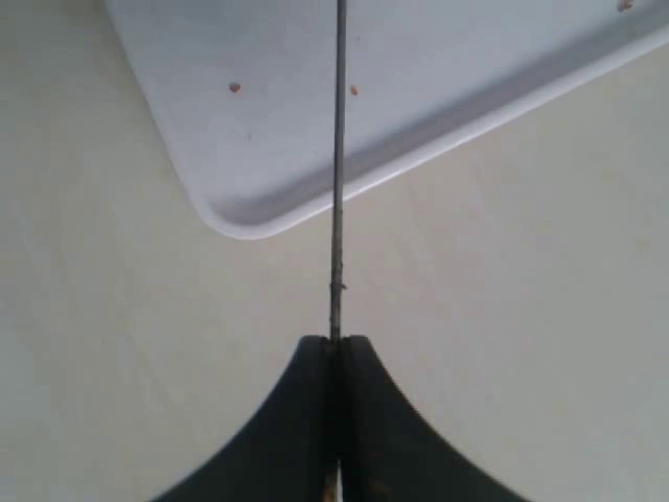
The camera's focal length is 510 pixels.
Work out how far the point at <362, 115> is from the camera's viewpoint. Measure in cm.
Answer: Roughly 23 centimeters.
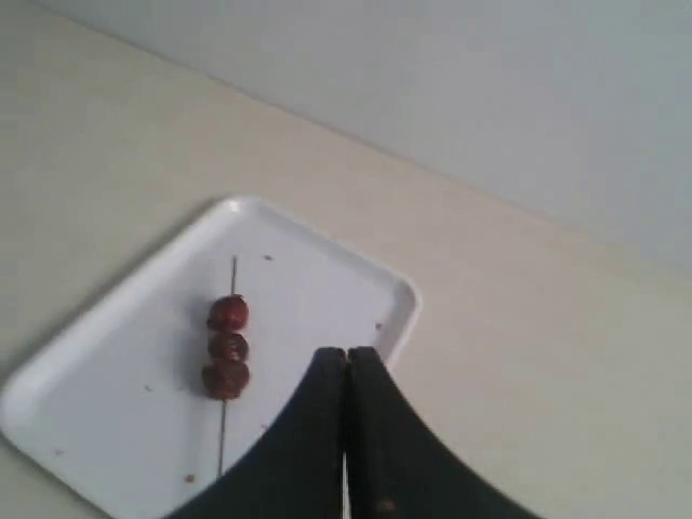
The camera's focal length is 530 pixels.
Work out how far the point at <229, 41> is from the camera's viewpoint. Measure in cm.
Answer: Roughly 55 centimeters.
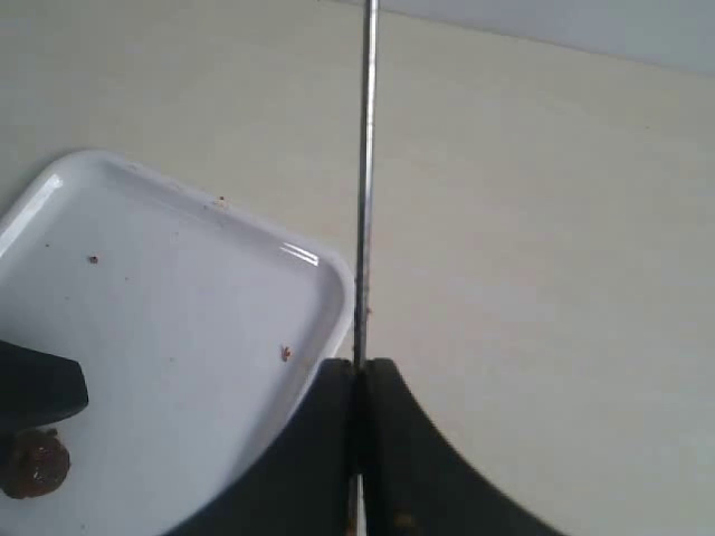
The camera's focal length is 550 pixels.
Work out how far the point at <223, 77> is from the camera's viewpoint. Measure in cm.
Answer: Roughly 34 centimeters.
